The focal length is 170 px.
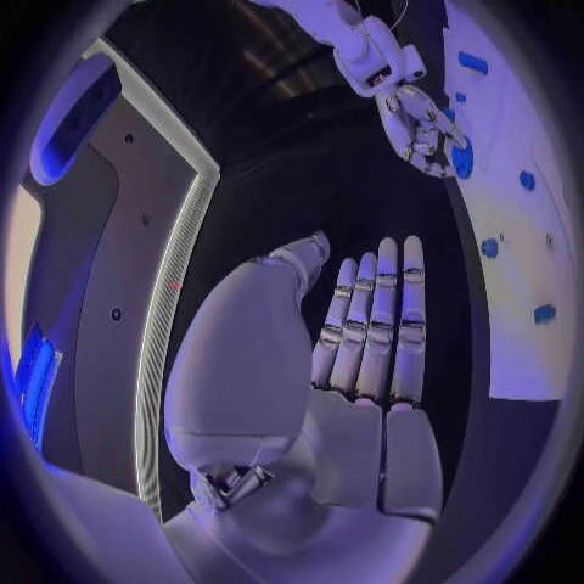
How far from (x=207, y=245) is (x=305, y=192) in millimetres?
820

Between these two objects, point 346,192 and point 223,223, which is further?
point 223,223

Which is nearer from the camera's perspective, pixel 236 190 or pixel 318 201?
pixel 318 201

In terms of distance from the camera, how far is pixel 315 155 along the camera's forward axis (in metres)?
0.896

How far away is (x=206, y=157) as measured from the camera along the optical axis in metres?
1.263

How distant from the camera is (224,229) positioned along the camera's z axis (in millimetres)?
1103

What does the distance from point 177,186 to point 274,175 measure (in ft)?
3.098

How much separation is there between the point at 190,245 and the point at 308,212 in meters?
1.073

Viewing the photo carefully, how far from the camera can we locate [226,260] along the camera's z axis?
991mm

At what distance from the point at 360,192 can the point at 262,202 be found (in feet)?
1.983

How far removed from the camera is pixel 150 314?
0.998 meters

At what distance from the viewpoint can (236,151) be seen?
4.356 feet

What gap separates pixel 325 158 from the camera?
0.853 meters

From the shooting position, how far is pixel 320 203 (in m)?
0.787

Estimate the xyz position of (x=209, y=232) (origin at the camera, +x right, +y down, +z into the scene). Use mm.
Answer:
(-686, -382, 1196)

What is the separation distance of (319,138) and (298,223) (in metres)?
0.585

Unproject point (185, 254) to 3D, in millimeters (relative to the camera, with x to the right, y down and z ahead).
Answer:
(-936, -255, 1217)

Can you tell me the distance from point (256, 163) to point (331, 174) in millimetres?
712

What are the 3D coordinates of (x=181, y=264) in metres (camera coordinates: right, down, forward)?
(-0.954, -0.186, 1.193)

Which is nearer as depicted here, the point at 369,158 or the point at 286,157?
the point at 369,158

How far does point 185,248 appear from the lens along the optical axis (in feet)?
4.005
